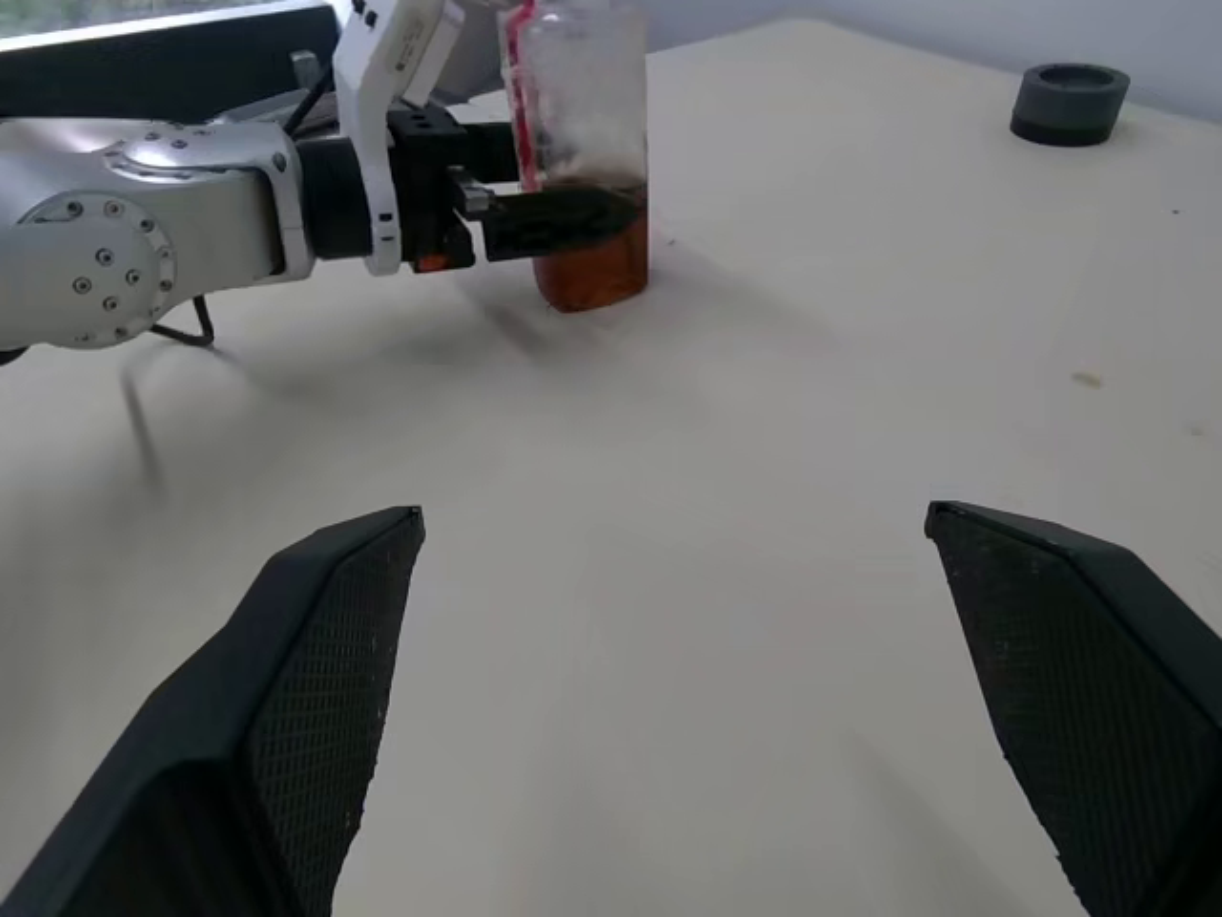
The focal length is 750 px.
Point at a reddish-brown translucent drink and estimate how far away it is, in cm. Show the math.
Location: (596, 268)
Edge pixels: (520, 157), (646, 155)
Size in pixels = sqrt((646 - 520)^2 + (157 - 155)^2) = 126 px
Actual size: about 5.9 cm
Depth = focal length * actual size / size in pixels = 750 * 5.9 / 126 = 35.1 cm
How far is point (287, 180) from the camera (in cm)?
30.4
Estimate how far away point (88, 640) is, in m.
0.271
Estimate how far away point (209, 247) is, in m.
0.299
